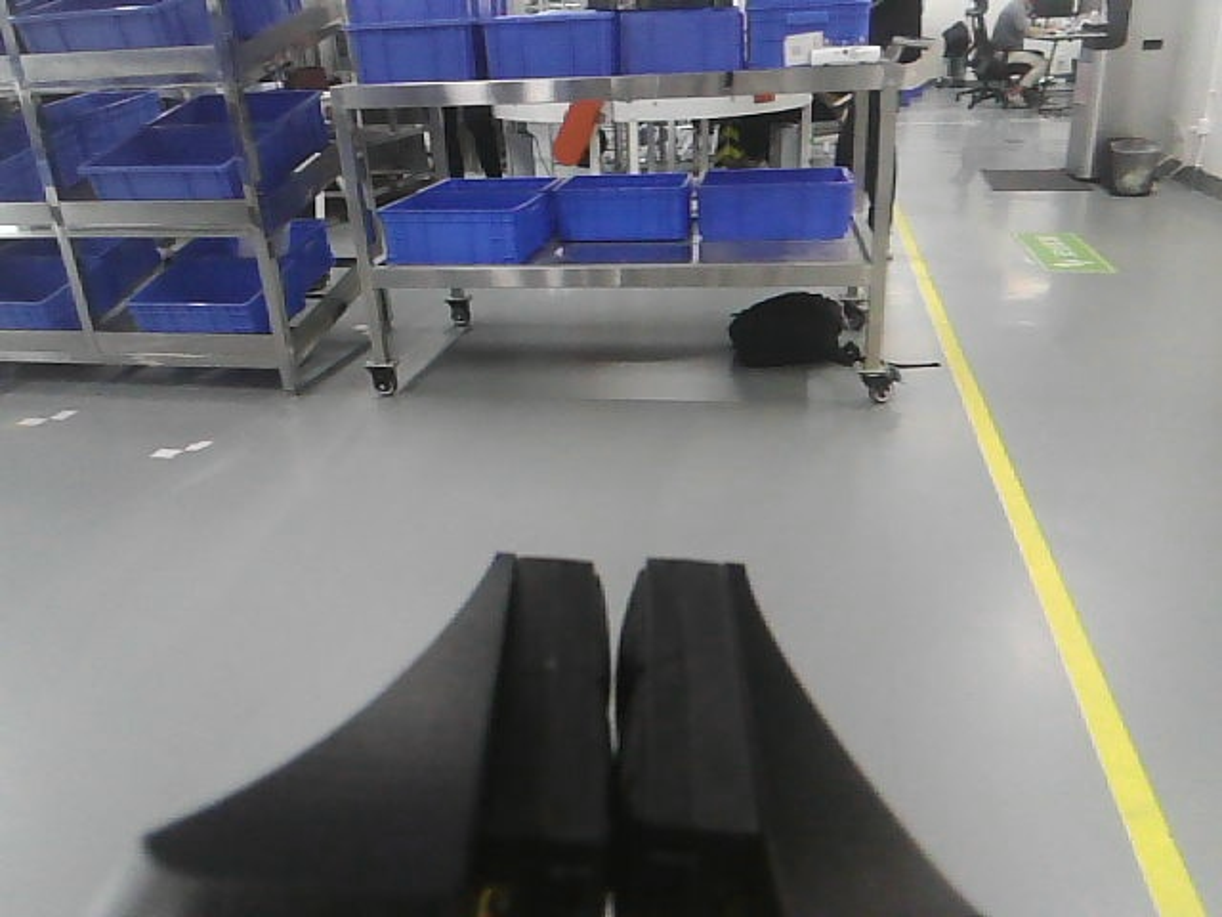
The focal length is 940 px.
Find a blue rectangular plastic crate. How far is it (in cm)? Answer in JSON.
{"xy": [600, 209], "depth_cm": 280.6}
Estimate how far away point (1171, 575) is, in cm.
171.3
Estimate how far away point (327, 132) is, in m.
3.162
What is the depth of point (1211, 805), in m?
1.223
